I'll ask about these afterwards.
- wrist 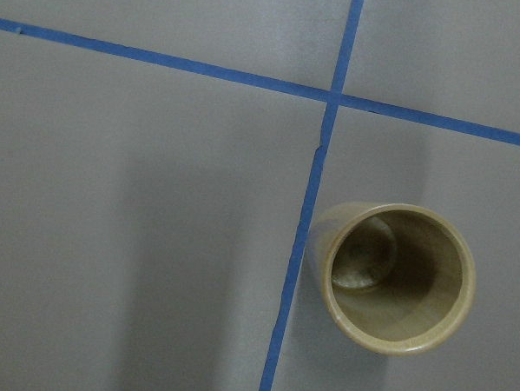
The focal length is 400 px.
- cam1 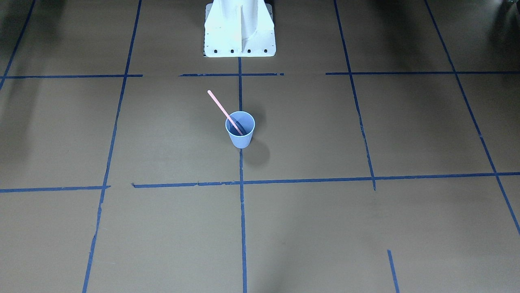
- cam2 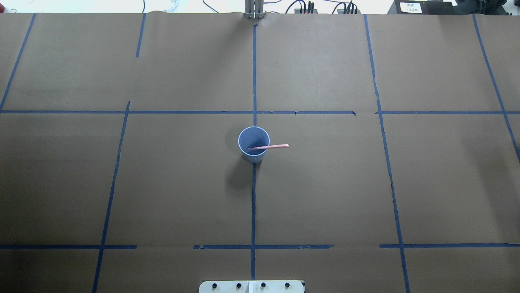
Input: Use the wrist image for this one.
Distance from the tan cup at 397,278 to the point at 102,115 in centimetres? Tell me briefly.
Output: Close to 28.5 centimeters.
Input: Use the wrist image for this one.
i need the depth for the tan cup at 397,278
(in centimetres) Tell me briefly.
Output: Depth: 31.9 centimeters.
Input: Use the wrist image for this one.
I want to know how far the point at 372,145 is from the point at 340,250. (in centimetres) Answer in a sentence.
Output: I'd say 9.4 centimeters.
